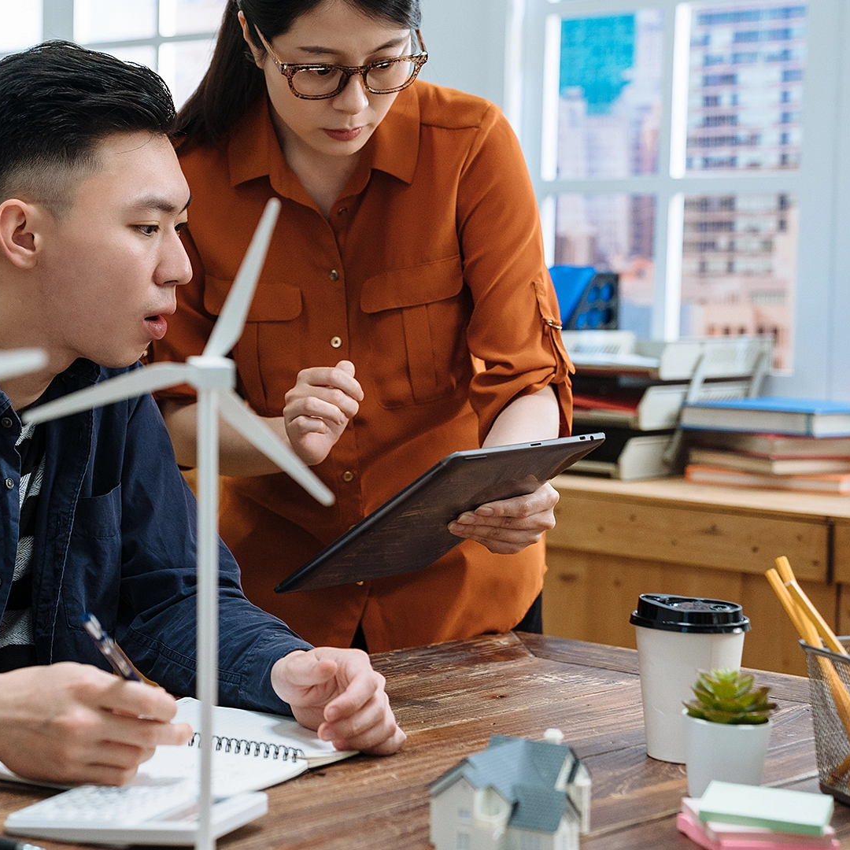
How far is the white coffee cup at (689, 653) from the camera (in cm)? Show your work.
Opposite edges: (683, 595), (683, 763)
Actual size: about 14.4 cm
Apparent size = 763 - 595 = 168 px
Focal length: about 1380 px
Distance from the camera = focal length * actual size / apparent size = 1380 * 14.4 / 168 = 118.3 cm
